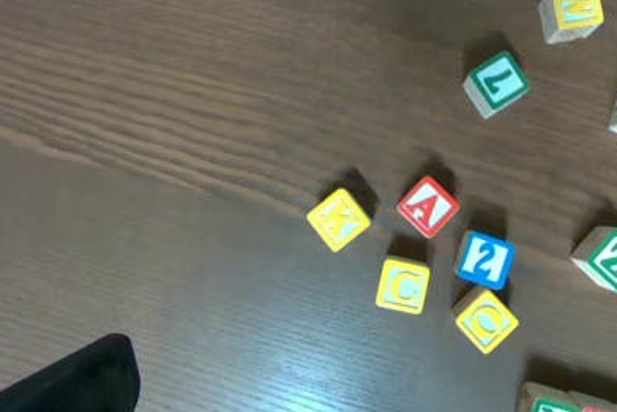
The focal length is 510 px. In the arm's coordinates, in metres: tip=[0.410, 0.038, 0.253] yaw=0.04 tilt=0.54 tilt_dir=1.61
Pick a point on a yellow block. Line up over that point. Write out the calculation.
Yellow block: at (404, 278)
Spot straight below the gripper: (378, 265)
Offset right in the picture ≈ 0.017 m
Offset up in the picture ≈ -0.007 m
Picture right, in the arm's axes = (cos(yaw), sin(yaw)) = (cos(0.04), sin(0.04)) = (0.999, 0.040)
Picture up, in the arm's axes = (-sin(yaw), cos(yaw)) = (-0.040, 0.999)
Move = offset right × picture right + offset up × picture up = 0.017 × (0.999, 0.040) + (-0.007) × (-0.040, 0.999) = (0.017, -0.006) m
Target = tip + move = (0.410, 0.038) + (0.017, -0.006) = (0.427, 0.032) m
Distance to move = √(0.017² + (-0.006)²) = 0.018 m
Lined up before moving (within 0.02 m)? 0.018 < 0.02, so yes
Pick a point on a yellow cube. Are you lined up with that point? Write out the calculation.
Yellow cube: at (338, 220)
Spot straight below the gripper: (378, 265)
Offset right in the picture ≈ -0.026 m
Offset up in the picture ≈ 0.030 m
Picture right, in the arm's axes = (cos(yaw), sin(yaw)) = (cos(0.04), sin(0.04)) = (0.999, 0.040)
Picture up, in the arm's axes = (-sin(yaw), cos(yaw)) = (-0.040, 0.999)
Move = offset right × picture right + offset up × picture up = -0.026 × (0.999, 0.040) + 0.030 × (-0.040, 0.999) = (-0.027, 0.029) m
Target = tip + move = (0.410, 0.038) + (-0.027, 0.029) = (0.383, 0.067) m
Distance to move = √((-0.027)² + 0.029²) = 0.040 m
Lined up (within 0.02 m)? 0.040 ≥ 0.02, so no
